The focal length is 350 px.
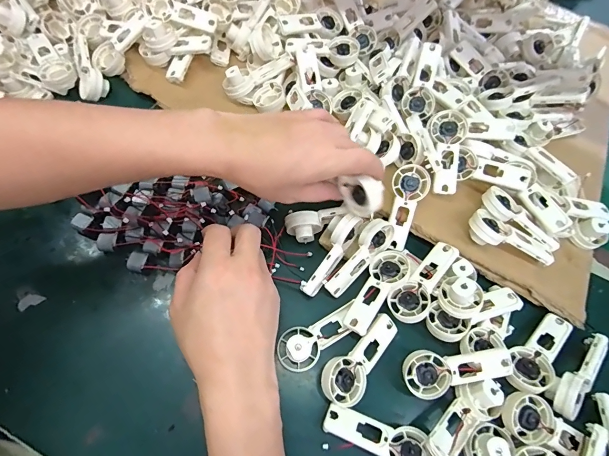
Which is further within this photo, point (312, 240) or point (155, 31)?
point (155, 31)

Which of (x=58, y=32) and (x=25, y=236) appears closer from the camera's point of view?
(x=25, y=236)

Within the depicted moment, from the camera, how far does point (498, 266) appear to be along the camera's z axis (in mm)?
372

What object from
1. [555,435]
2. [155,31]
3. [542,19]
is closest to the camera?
[555,435]

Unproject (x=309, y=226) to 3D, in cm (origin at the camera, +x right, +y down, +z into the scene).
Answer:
(0.5, -0.2, 36.1)

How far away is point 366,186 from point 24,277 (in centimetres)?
34.5

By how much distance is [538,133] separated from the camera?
0.440 metres

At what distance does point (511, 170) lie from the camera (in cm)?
38.0

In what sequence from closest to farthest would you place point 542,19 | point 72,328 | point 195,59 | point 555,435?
point 555,435 < point 72,328 < point 195,59 < point 542,19

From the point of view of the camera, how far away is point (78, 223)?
0.364 m

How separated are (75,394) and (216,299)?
0.598ft

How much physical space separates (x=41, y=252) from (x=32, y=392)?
134 mm

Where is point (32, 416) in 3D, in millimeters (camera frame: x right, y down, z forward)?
(-232, 161, 296)

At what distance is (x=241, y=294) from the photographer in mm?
250

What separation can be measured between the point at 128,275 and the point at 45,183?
0.134 m

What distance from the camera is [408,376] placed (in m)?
0.314

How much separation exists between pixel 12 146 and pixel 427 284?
1.147ft

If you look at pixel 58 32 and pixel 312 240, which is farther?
pixel 58 32

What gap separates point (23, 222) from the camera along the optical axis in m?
0.370

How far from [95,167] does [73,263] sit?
15.3cm

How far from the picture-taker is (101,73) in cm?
43.8

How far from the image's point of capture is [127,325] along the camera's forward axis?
33.5 centimetres

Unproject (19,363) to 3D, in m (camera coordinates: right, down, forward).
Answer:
(-0.257, 0.122, 0.313)
